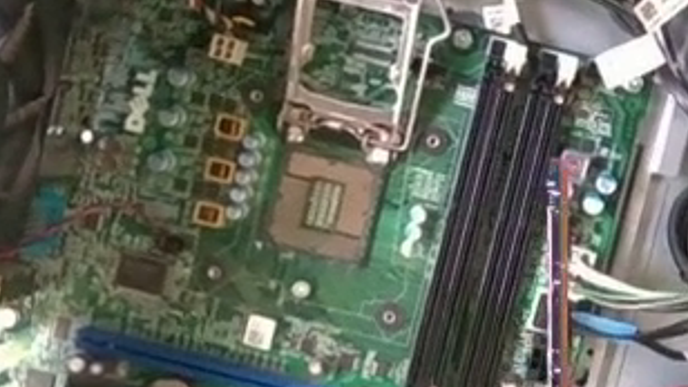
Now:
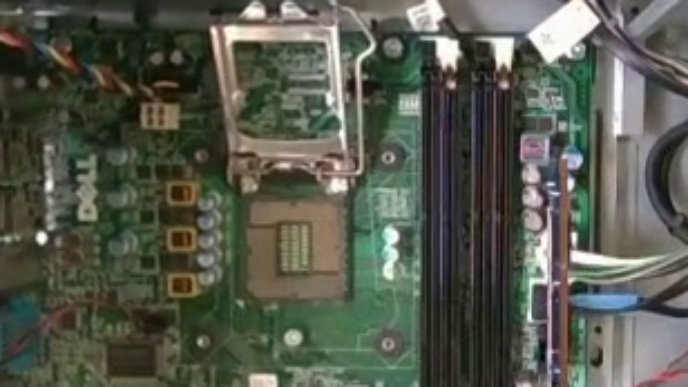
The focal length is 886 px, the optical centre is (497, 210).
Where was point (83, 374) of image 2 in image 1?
[91, 276]
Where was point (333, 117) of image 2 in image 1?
[391, 90]
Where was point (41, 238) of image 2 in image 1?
[86, 136]
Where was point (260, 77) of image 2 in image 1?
[330, 35]
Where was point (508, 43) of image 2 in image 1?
[572, 61]
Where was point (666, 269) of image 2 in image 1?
[673, 307]
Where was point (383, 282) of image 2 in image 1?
[398, 258]
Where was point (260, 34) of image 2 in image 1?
out of view
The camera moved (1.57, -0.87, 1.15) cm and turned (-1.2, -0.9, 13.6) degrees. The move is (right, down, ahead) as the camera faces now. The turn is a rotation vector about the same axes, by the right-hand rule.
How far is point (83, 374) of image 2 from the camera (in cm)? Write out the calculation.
Same point in image 1: (91, 276)
Lens distortion: small
Without the rotation = (91, 276) rotated by (1.2, 0.9, -13.6) degrees = (133, 348)
Disparity in x = 133 - 83 = 50 px
Pixels from centre = 133 - 497 = -364 px
Depth = (focal length * move right - pixels from centre * move ahead) / disparity = (886 * 1.57 - (-364) * 1.15) / 50 = (1391.02 - (-418.6)) / 50 = 1809.62 / 50 = 36.2 cm
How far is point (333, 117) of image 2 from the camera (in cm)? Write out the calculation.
Same point in image 1: (391, 90)
Lens distortion: small
Without the rotation = (391, 90) rotated by (1.2, 0.9, -13.6) degrees = (377, 98)
Disparity in x = 377 - 333 = 44 px
Pixels from centre = 377 - 497 = -120 px
Depth = (focal length * move right - pixels from centre * move ahead) / disparity = (886 * 1.57 - (-120) * 1.15) / 44 = (1391.02 - (-138)) / 44 = 1529.02 / 44 = 34.8 cm
